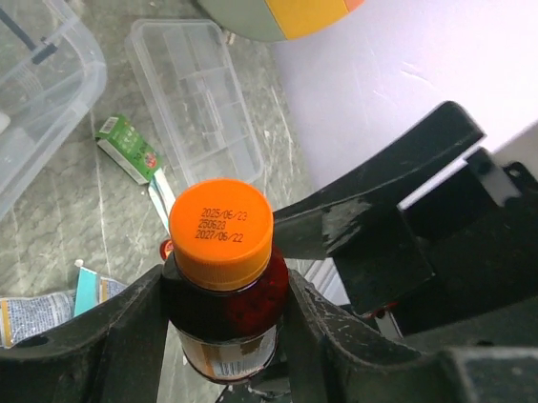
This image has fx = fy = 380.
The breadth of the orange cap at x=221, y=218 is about 26 millimetres.
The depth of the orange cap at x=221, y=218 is 101 millimetres.
